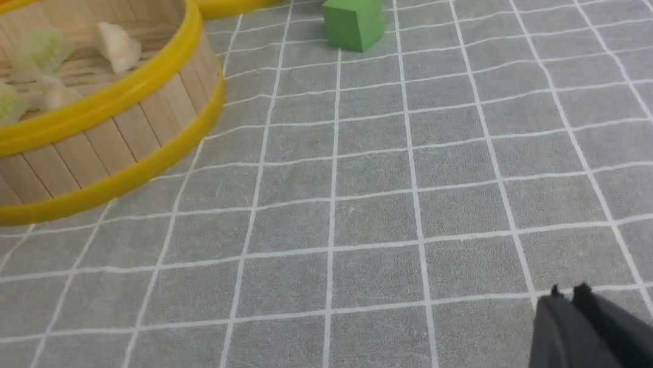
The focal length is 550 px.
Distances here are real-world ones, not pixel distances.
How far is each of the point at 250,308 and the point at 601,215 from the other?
17.5 cm

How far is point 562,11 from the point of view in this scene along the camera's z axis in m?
0.41

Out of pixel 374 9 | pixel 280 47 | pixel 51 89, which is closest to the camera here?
pixel 51 89

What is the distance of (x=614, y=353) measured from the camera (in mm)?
85

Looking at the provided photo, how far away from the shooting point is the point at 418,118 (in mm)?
349

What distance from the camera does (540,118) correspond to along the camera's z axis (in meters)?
0.33

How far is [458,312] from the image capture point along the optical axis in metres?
0.24

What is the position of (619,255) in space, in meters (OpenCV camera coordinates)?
(0.132, 0.032, 0.242)

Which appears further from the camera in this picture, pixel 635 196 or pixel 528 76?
pixel 528 76

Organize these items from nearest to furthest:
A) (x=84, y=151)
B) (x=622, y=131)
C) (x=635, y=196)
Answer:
(x=635, y=196)
(x=622, y=131)
(x=84, y=151)

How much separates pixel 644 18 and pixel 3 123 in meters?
0.44

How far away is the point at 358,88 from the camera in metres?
0.39

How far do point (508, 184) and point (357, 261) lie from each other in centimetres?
9.2

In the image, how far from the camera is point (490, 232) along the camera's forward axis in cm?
26.8

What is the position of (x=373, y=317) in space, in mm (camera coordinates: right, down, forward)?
(21, 60, 246)

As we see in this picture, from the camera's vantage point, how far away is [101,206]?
13.75 inches

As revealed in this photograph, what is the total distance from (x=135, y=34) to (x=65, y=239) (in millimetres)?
197

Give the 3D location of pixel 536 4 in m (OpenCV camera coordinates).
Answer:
(0.162, -0.138, 0.425)

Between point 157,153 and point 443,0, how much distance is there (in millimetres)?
265

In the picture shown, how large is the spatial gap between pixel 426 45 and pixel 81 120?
24.2cm

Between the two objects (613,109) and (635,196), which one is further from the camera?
(613,109)

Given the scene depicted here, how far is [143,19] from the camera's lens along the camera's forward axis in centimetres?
47.1

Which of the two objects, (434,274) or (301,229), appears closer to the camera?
(434,274)
